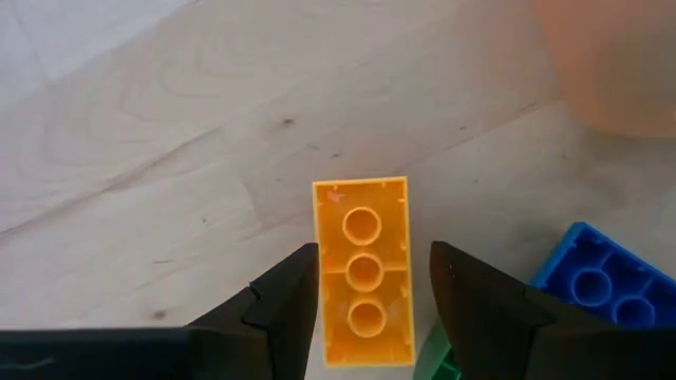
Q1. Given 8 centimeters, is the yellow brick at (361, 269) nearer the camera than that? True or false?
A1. false

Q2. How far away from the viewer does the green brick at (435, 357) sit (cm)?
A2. 11.9

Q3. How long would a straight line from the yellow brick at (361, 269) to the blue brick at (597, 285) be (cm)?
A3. 7.6

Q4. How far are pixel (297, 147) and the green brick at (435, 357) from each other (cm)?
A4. 9.2

